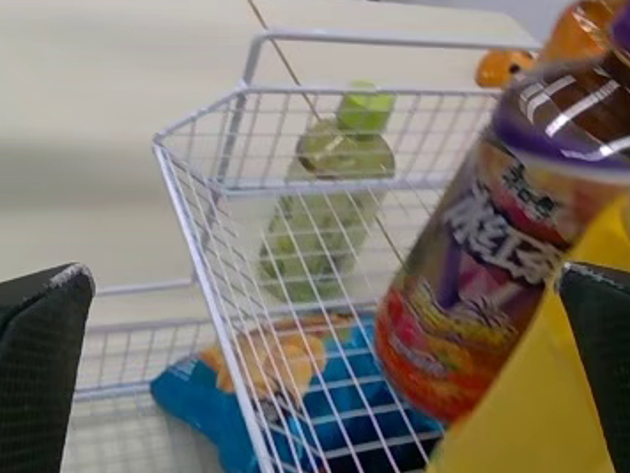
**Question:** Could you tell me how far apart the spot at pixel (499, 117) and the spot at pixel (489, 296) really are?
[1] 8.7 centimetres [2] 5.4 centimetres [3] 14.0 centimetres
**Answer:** [2]

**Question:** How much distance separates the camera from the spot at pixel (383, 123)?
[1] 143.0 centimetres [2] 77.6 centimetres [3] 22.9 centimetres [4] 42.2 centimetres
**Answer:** [4]

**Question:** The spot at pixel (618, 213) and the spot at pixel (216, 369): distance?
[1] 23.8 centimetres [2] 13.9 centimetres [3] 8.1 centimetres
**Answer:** [1]

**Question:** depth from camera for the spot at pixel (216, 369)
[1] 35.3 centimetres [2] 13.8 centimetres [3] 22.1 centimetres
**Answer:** [1]

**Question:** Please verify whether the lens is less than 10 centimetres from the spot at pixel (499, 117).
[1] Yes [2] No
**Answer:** [2]

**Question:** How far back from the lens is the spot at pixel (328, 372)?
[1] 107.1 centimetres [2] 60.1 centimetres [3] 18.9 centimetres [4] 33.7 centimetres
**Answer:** [4]

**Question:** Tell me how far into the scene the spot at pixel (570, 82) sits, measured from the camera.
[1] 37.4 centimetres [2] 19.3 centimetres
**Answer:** [2]

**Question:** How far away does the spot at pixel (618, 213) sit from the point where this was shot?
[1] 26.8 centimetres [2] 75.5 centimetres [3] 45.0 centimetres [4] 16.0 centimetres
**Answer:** [4]

